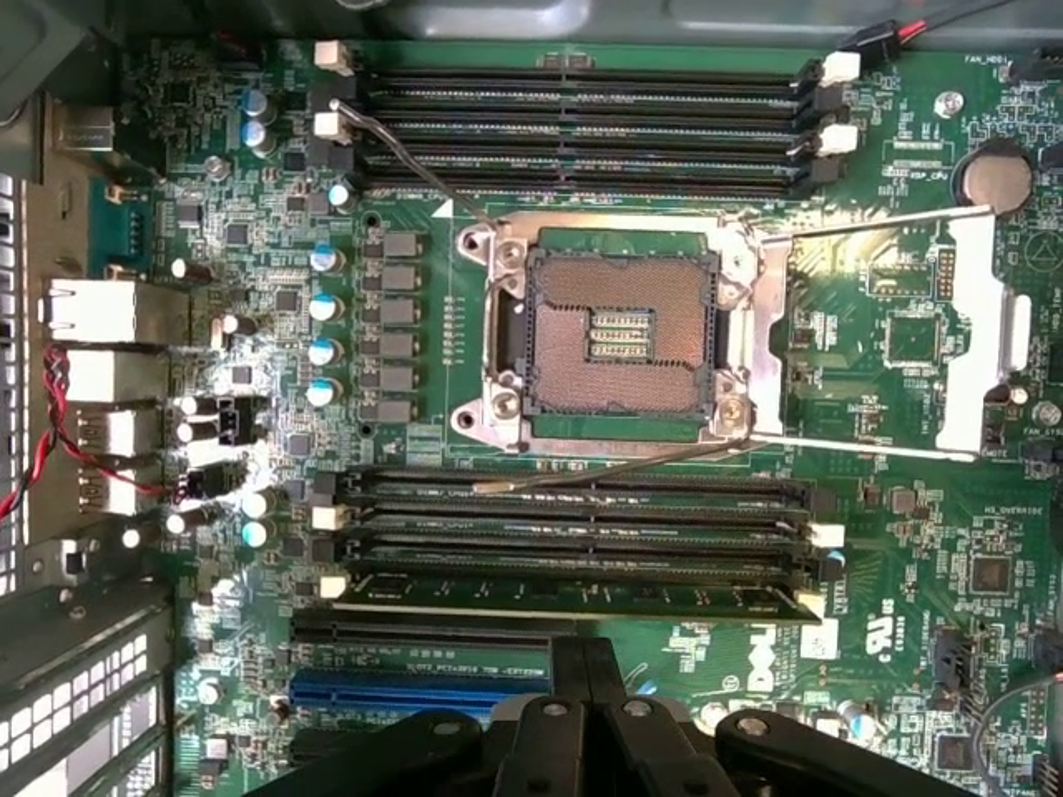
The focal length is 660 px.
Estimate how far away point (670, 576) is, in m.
0.21
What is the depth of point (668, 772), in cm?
8.4
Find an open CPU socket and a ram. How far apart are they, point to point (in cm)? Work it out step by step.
Open CPU socket: at (618, 332), depth ≈ 20.8 cm
Ram: at (565, 595), depth ≈ 19.3 cm
Offset in the image plane ≈ 8.1 cm
Depth offset = 20.8 - 19.3 = 1.5 cm
Total distance = √(offset in the image plane² + depth offset²) = √(8.1² + 1.5²) = 8.2 cm
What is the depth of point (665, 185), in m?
0.20
